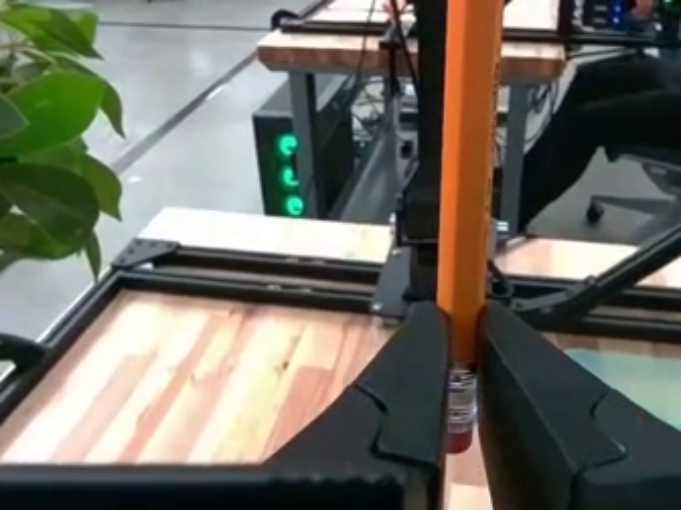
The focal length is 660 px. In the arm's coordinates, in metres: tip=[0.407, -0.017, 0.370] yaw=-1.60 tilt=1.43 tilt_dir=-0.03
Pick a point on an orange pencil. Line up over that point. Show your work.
Orange pencil: at (473, 96)
Spot straight below the gripper: (472, 338)
Gap right in the image ≈ -0.001 m
Gap up in the image ≈ 0.000 m
Image right, in the arm's axes = (cos(yaw), sin(yaw)) = (cos(-1.60), sin(-1.60)) = (-0.029, -1.000)
Image up, in the arm's axes = (-sin(yaw), cos(yaw)) = (1.000, -0.029)
Move = gap right * image right + gap up * image up = -0.001 * (-0.029, -1.000) + 0.000 * (1.000, -0.029) = (0.000, 0.001) m
Target = tip + move = (0.407, -0.017) + (0.000, 0.001) = (0.407, -0.016) m
Distance to move = sqrt(0.000^2 + 0.001^2) = 0.001 m
Lined up to begin with (within 0.02 m)? 0.001 < 0.02, so yes
